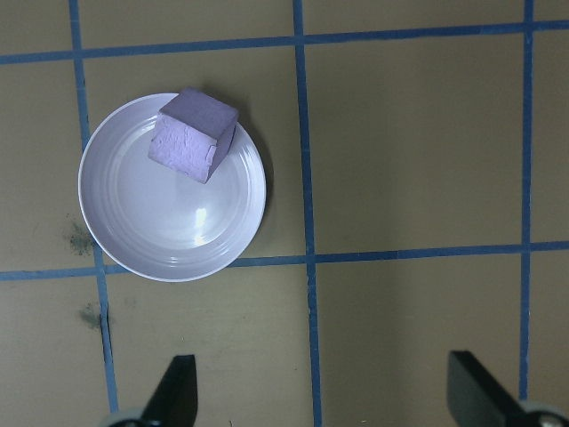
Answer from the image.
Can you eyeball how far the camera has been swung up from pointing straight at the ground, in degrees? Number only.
7
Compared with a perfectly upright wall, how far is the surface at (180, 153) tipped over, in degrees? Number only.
58
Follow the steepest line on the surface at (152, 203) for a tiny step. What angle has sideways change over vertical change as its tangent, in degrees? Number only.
88
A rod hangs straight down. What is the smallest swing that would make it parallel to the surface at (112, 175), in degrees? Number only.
67
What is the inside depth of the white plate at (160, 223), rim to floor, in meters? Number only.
0.02
